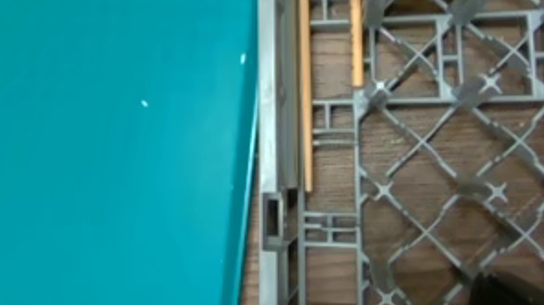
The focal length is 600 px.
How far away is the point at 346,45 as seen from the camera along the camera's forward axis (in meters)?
0.397

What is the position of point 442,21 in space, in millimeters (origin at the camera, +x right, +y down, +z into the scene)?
(104, -82, 380)

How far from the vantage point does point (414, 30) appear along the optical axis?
39.0cm

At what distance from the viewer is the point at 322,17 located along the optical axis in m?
0.395

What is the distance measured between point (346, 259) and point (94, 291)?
176 mm

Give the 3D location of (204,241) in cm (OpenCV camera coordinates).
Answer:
(-4.7, 6.0, 41.3)

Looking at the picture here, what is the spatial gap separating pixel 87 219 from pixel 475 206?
25.8cm

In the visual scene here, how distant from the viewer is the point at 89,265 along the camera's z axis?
424mm

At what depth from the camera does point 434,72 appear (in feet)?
1.260

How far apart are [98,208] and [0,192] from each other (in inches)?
3.19

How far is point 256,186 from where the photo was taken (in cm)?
41.3

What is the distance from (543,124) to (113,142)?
0.917ft

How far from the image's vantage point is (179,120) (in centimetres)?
41.8

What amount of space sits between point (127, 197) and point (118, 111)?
63mm

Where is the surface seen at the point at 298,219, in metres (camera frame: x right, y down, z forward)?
(0.015, 0.041, 0.384)

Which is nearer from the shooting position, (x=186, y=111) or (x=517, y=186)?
(x=517, y=186)

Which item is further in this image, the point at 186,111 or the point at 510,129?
the point at 186,111

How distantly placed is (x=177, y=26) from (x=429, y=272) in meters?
0.232

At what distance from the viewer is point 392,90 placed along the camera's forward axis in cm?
39.4

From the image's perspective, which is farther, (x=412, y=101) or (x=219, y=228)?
(x=219, y=228)

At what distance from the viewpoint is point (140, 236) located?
42.0cm
